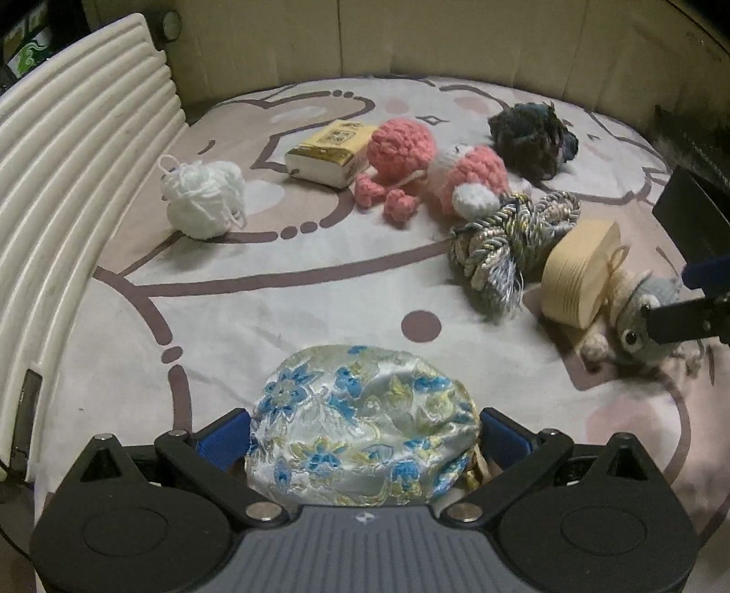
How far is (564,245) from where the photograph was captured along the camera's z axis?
0.516 feet

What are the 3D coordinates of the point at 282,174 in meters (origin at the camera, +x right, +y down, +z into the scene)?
(-0.070, -0.136, 0.264)

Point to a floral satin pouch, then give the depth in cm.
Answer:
(361, 434), 11.4 cm

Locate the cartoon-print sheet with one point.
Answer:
(274, 296)

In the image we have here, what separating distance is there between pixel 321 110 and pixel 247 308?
283 millimetres

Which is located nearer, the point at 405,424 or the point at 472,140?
the point at 405,424

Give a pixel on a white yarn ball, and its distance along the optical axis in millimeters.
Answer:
[205,200], 189 millimeters

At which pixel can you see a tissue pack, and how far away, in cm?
[329, 150], 23.4 cm

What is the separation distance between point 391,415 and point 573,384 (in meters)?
0.110

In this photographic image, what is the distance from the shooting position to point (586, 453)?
0.081 metres

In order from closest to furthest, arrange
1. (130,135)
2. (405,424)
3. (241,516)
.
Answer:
(241,516) → (405,424) → (130,135)

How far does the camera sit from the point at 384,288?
0.194 meters

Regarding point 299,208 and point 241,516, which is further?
point 299,208

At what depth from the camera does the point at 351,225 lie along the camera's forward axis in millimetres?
223

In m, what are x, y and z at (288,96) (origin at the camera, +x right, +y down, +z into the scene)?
(-0.098, -0.307, 0.357)

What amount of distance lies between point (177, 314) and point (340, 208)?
134 millimetres

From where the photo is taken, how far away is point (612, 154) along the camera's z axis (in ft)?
1.036

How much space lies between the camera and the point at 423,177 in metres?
0.221

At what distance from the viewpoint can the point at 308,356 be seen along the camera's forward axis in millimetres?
139

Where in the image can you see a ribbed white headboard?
(69,159)

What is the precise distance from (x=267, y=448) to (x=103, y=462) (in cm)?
6.2

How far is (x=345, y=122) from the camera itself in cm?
26.0
